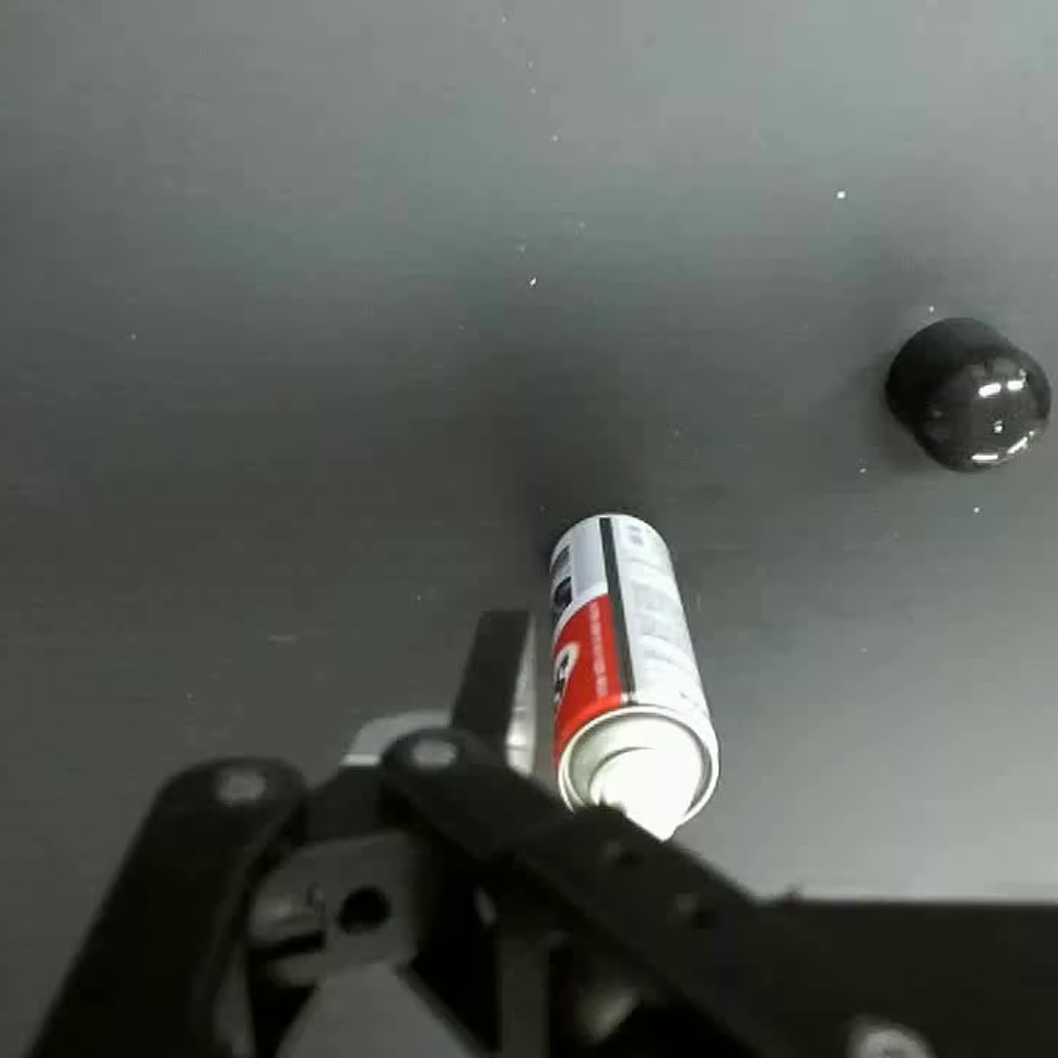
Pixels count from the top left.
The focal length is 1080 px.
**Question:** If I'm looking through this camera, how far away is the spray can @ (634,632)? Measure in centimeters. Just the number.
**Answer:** 37

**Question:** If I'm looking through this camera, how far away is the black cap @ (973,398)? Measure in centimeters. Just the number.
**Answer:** 40

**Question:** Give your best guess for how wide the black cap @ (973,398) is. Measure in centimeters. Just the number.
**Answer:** 6

